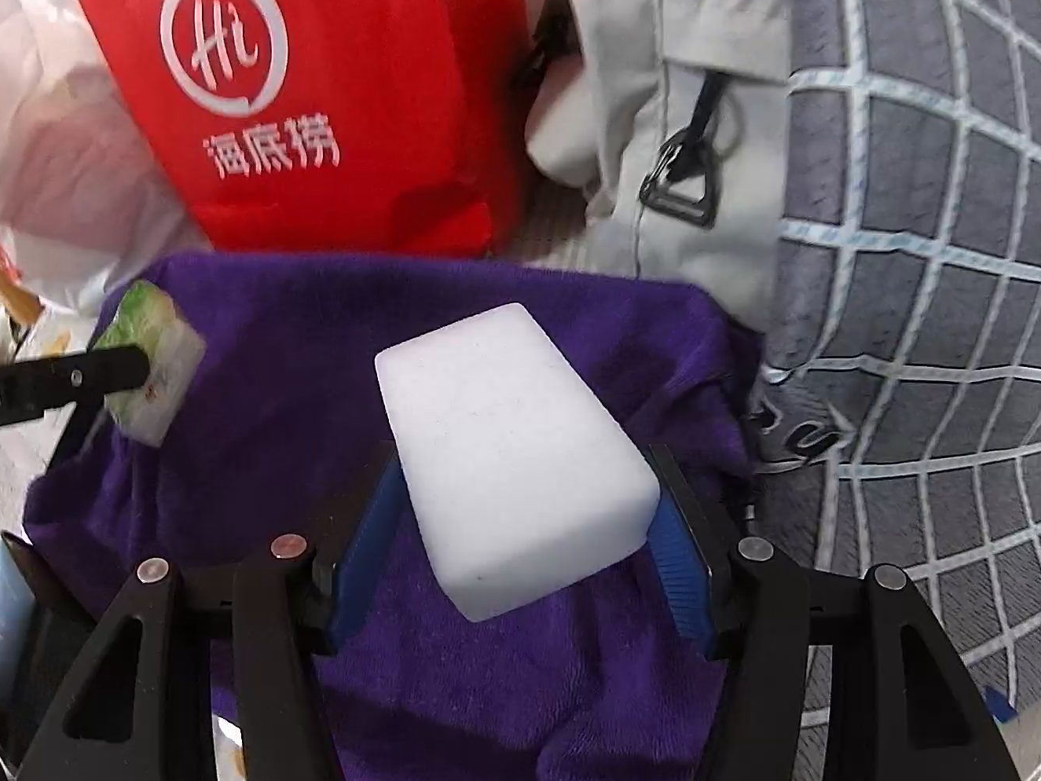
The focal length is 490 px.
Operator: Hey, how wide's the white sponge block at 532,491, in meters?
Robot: Around 0.049 metres
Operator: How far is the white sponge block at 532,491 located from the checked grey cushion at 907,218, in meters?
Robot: Around 0.125 metres
